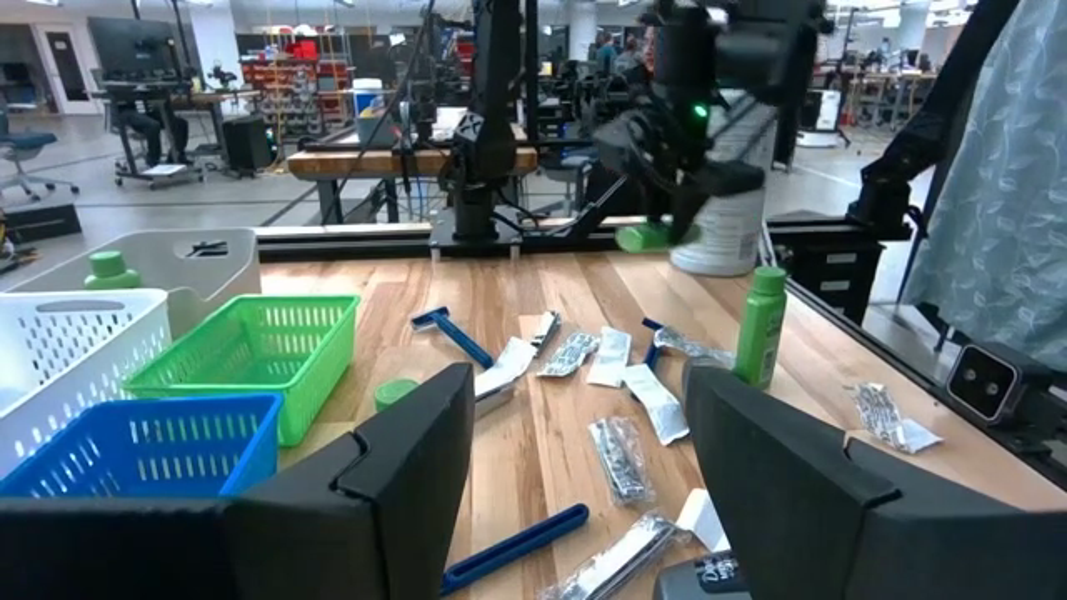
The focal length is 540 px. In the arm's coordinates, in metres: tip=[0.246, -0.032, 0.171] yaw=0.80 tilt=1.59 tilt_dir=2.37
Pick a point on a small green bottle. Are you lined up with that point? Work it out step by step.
Small green bottle: at (764, 305)
Going straight down, the gripper lands: below the picture
Offset right in the picture ≈ 0.157 m
Offset up in the picture ≈ 0.282 m
Picture right, in the arm's axes = (cos(yaw), sin(yaw)) = (cos(0.80), sin(0.80)) = (0.697, 0.717)
Picture up, in the arm's axes = (-sin(yaw), cos(yaw)) = (-0.717, 0.697)
Move = offset right · picture right + offset up · picture up = 0.157 · (0.697, 0.717) + 0.282 · (-0.717, 0.697) = (-0.093, 0.309) m
Goal = tip + move = (0.246, -0.032) + (-0.093, 0.309) = (0.153, 0.277) m
Length of the move = √((-0.093)² + 0.309²) = 0.323 m
Lined up (within 0.02 m)? 0.323 ≥ 0.02, so no
